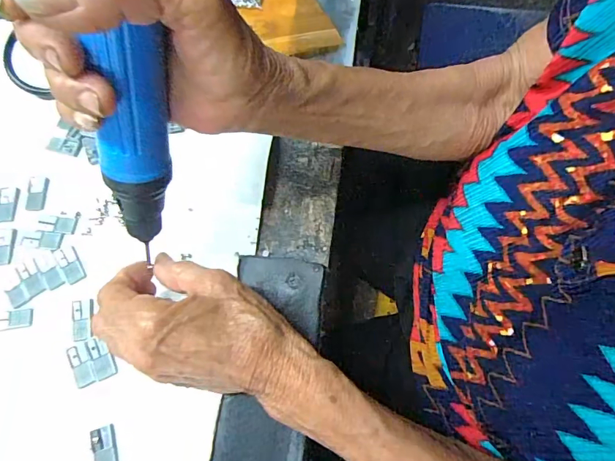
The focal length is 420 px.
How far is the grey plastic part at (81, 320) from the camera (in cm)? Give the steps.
Opposite edges: (82, 300), (82, 340)
Real size ~ 2.7 cm
Apparent size = 340 - 300 = 40 px
Depth = focal length * real size / apparent size = 420 * 2.7 / 40 = 28.4 cm
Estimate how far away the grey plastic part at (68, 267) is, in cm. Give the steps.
Opposite edges: (62, 248), (77, 282)
Real size ~ 2.6 cm
Apparent size = sqrt((77 - 62)**2 + (282 - 248)**2) = 37 px
Depth = focal length * real size / apparent size = 420 * 2.6 / 37 = 29.5 cm
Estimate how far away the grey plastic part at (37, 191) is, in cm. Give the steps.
Opposite edges: (40, 176), (33, 210)
Real size ~ 2.7 cm
Apparent size = sqrt((40 - 33)**2 + (210 - 176)**2) = 35 px
Depth = focal length * real size / apparent size = 420 * 2.7 / 35 = 32.4 cm
